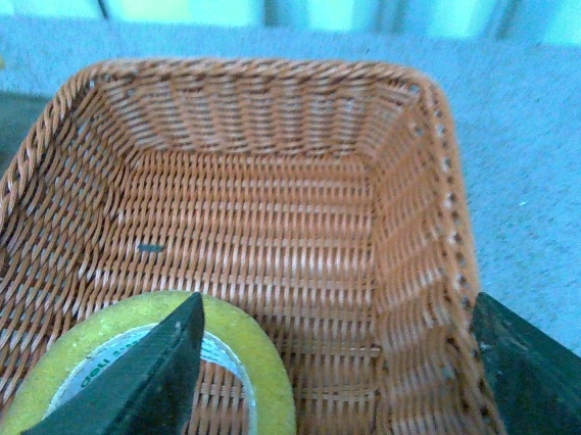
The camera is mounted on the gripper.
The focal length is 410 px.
How much distance separates the camera from pixel (45, 178)? I need it in cm. -> Pixel (45, 178) sits about 24.9 centimeters away.
What's the depth of pixel (315, 299) in this frame? I need it in cm. -> Around 24.7 centimeters.
What distance is pixel (239, 202) from the camera at? I need it in cm. -> The depth is 28.9 centimeters.
Determine the distance from pixel (197, 238) to pixel (501, 136). I need it in cm. -> They're about 25.6 centimeters apart.
What's the distance from my viewpoint to pixel (513, 167)? I need it in cm. -> The depth is 30.8 centimeters.
Figure out whether pixel (197, 238) or pixel (501, 136) is nearer the camera. -> The nearer one is pixel (197, 238).
